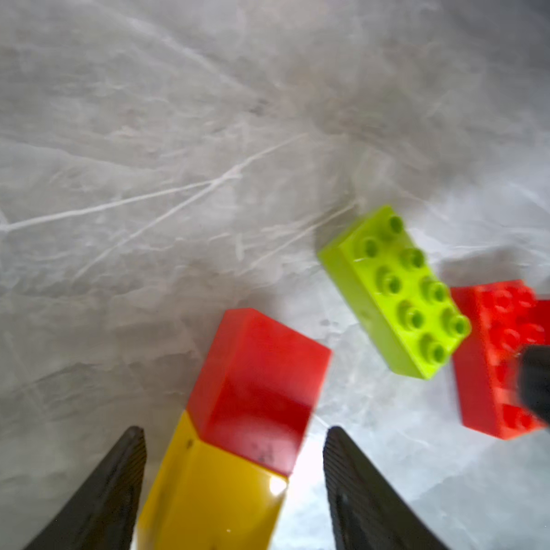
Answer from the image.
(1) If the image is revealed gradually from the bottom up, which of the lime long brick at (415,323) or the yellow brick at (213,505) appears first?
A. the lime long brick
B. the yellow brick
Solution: B
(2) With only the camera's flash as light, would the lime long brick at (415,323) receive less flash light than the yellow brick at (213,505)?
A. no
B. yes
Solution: B
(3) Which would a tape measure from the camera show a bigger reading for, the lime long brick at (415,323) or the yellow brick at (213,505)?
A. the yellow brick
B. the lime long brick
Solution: B
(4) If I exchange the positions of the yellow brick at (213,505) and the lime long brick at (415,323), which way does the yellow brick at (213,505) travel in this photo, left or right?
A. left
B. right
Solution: B
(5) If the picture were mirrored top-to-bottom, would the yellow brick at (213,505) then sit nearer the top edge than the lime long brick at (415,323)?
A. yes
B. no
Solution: A
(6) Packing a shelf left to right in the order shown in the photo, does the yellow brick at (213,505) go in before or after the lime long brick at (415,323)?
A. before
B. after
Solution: A
